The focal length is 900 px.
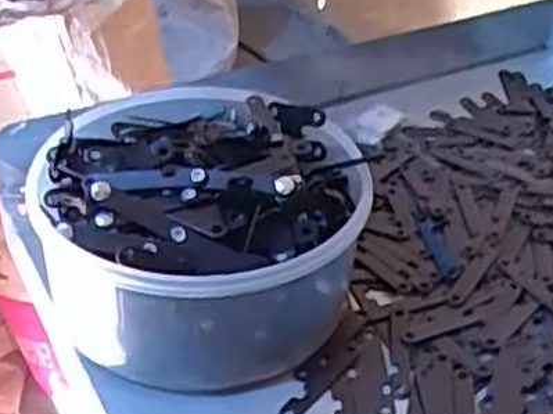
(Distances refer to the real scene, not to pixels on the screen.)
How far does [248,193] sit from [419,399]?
114 mm

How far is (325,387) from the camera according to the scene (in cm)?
39.3

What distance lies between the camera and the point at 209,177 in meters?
0.377

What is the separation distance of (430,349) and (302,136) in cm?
12.0

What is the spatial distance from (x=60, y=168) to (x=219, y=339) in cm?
10.3

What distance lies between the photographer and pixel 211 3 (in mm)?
2294

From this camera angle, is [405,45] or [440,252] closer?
[440,252]

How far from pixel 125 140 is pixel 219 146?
0.141 feet

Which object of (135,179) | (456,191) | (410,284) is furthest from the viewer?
(456,191)

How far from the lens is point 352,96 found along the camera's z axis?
59.4cm

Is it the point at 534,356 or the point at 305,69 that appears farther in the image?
the point at 305,69

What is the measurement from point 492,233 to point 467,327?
7.3cm

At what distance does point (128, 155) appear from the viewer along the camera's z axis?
16.15 inches

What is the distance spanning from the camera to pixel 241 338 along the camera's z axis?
0.380 meters

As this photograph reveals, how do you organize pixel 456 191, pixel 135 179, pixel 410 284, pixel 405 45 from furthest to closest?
pixel 405 45, pixel 456 191, pixel 410 284, pixel 135 179

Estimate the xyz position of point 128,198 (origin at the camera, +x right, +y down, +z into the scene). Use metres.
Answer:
(-0.062, -0.003, 0.375)

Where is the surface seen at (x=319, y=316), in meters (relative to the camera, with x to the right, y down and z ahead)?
(0.019, 0.048, 0.400)

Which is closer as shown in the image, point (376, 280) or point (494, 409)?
point (494, 409)

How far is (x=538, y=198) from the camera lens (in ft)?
1.642

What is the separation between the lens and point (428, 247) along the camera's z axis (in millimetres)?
467

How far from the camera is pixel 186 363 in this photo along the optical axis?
0.384m

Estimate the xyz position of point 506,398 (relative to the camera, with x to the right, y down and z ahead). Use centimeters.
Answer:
(9.8, 8.1, 38.5)

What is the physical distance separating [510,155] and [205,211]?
0.236 m
